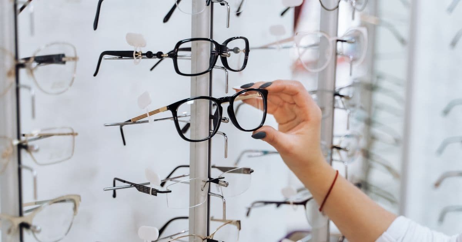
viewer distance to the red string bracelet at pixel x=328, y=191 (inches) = 23.5
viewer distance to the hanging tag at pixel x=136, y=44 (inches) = 18.6
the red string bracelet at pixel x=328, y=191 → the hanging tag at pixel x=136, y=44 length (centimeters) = 28.3
